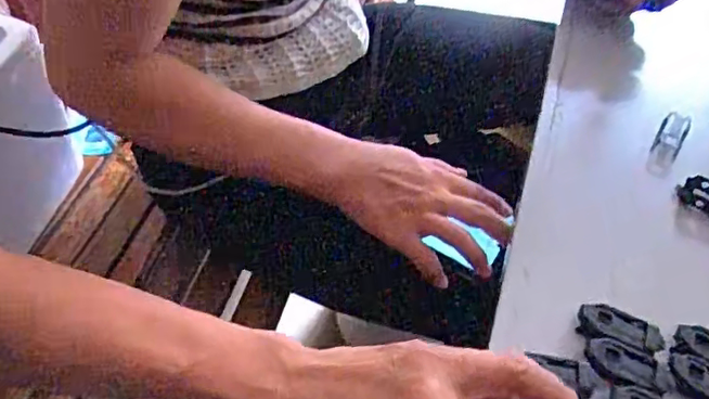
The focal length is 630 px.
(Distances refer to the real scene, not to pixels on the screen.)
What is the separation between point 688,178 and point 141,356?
39.7 cm

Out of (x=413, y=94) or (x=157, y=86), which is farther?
(x=413, y=94)

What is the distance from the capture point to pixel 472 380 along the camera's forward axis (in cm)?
30.9

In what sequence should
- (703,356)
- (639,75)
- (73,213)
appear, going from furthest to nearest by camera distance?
(73,213) > (639,75) > (703,356)

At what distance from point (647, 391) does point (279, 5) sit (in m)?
0.406

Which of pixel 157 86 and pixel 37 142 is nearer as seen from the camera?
pixel 157 86

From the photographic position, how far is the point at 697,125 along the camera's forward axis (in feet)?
1.685

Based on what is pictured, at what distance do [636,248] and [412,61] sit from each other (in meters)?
0.417

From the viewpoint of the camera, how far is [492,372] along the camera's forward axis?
1.014 feet

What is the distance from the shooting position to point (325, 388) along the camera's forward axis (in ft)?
1.041

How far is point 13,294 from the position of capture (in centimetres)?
33.2

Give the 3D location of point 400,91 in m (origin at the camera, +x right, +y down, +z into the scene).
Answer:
(0.058, -0.136, 0.800)

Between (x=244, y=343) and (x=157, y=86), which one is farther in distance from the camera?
(x=157, y=86)

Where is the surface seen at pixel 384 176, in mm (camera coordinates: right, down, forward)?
(23, -18, 491)

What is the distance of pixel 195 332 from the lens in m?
0.337

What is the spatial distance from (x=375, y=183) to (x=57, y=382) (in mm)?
257

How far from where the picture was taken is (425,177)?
1.644ft

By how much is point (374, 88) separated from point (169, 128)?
1.217 ft

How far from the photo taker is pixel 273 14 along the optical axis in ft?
1.797

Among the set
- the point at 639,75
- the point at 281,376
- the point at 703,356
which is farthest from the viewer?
the point at 639,75

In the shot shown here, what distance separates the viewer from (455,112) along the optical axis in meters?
0.817

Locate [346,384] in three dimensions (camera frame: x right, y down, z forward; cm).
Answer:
(-0.4, 9.2, 31.5)

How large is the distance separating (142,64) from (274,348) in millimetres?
234
